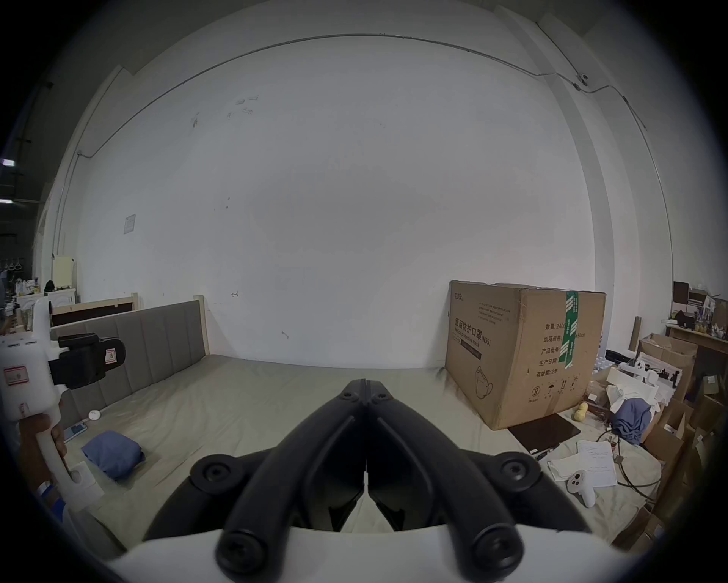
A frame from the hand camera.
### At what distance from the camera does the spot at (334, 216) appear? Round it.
Its depth is about 112 cm.

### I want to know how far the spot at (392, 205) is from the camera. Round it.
111 cm.

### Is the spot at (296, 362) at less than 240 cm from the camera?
Yep

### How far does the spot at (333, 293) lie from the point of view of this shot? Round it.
It's roughly 115 cm from the lens.

